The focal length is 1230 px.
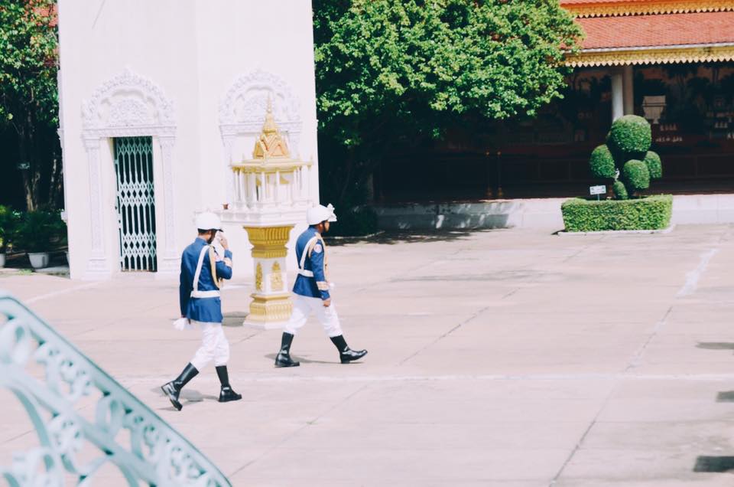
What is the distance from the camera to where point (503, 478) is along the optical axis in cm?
812

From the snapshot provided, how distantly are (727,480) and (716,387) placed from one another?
3.00 meters

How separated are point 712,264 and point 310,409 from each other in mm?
11257

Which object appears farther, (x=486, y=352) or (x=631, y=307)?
(x=631, y=307)

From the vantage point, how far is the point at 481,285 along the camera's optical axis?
1859 centimetres

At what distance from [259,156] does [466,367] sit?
4755 mm

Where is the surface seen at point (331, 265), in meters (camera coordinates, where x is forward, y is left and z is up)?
(22.38, 0.64, -0.40)

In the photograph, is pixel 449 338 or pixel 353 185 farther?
pixel 353 185

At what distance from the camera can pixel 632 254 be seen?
21891 millimetres

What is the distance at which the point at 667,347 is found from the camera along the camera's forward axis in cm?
1280

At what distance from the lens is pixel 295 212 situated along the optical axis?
15023 millimetres

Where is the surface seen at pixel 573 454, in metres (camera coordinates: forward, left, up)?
(8.66, -1.45, -1.48)

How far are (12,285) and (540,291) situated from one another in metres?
9.35

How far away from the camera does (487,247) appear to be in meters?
24.5

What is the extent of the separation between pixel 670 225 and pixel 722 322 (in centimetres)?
1282

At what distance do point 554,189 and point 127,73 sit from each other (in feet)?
45.7

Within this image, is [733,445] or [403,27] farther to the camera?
[403,27]

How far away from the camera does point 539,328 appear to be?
567 inches

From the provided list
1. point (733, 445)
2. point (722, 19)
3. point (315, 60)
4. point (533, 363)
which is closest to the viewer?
point (733, 445)

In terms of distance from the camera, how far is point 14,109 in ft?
87.1

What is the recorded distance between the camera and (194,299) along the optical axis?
35.9ft

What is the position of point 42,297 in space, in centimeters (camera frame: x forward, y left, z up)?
(1950, 513, -85)

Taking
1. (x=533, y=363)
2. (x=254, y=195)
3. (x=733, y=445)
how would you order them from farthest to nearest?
(x=254, y=195)
(x=533, y=363)
(x=733, y=445)
